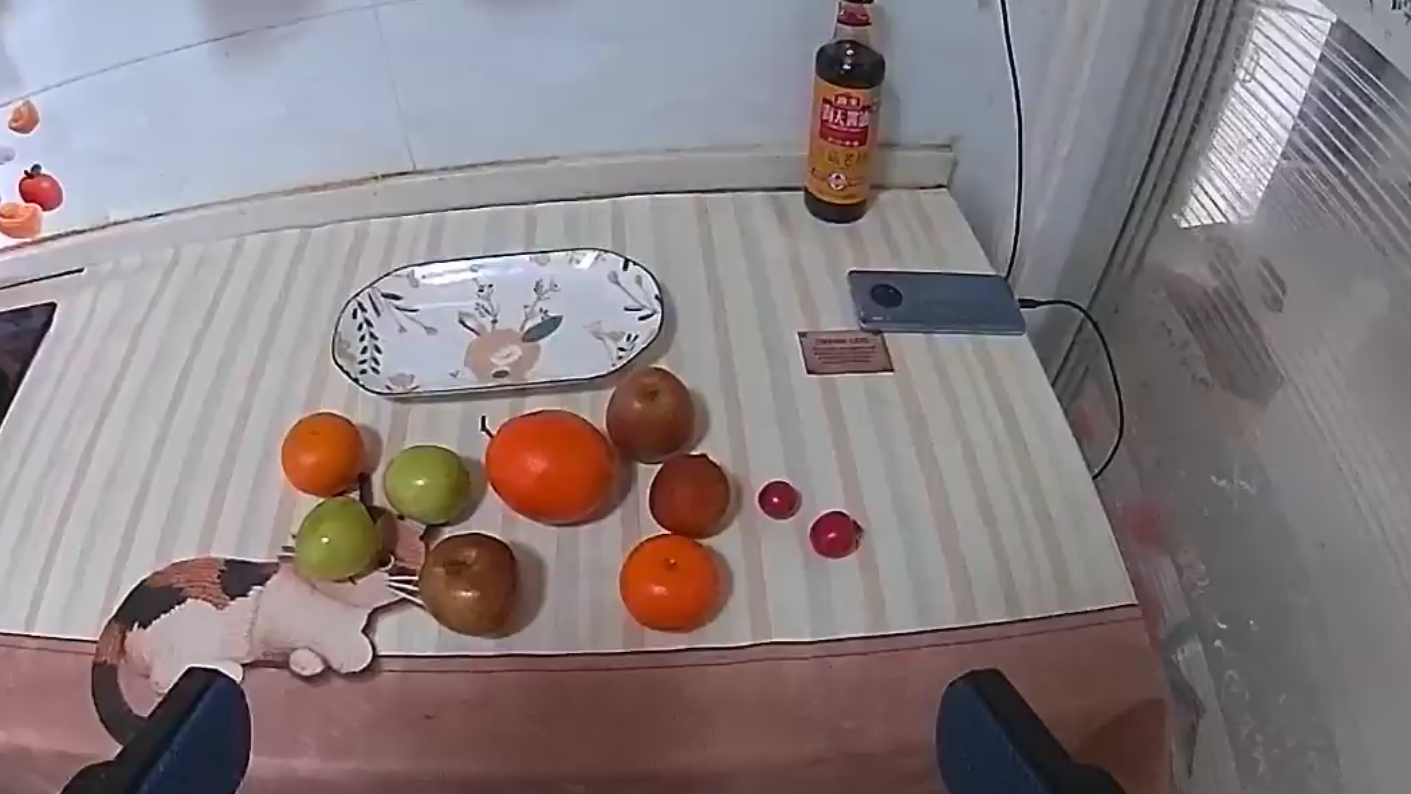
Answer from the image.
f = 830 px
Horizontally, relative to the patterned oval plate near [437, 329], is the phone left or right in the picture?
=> Right
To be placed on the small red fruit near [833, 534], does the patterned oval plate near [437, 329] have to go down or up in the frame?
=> Down
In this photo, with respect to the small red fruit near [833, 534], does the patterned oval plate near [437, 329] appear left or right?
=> Left
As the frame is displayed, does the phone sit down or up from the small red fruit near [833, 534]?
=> Up
